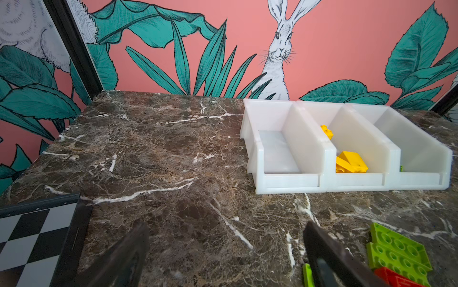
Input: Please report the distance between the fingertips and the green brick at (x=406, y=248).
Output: 309 mm
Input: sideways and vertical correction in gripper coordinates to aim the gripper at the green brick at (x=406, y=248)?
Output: right: 262 mm, then down: 146 mm
